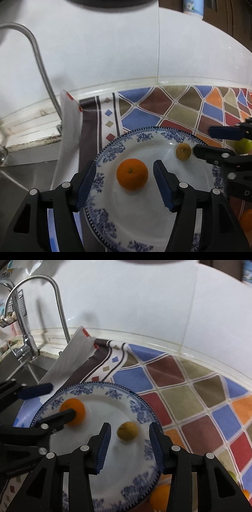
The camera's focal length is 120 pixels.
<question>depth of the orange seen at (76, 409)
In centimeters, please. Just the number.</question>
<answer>15.6</answer>
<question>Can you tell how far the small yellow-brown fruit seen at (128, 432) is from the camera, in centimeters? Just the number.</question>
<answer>14.6</answer>
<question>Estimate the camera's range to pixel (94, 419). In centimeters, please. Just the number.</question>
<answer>17.8</answer>
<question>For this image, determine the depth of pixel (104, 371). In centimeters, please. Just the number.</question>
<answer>25.6</answer>
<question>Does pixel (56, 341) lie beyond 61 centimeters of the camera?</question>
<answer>nope</answer>
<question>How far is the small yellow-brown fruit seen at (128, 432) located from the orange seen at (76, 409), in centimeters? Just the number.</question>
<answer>7.8</answer>
